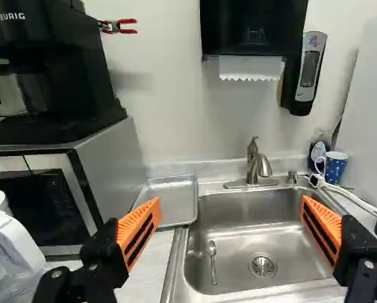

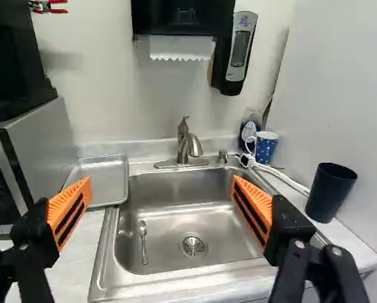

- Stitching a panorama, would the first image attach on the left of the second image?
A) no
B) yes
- B) yes
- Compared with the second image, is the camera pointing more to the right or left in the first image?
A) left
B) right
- A) left
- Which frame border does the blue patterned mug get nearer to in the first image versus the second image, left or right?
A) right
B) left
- A) right
